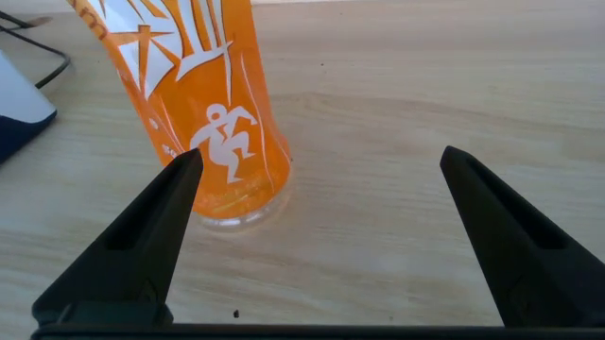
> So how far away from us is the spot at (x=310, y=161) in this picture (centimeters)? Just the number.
21.5
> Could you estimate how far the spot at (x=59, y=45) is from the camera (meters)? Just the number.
0.426
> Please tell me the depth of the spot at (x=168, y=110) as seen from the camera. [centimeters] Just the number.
11.7
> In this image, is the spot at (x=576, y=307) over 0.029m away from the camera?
yes
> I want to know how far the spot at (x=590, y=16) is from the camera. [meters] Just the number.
0.306
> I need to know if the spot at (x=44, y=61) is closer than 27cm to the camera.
no
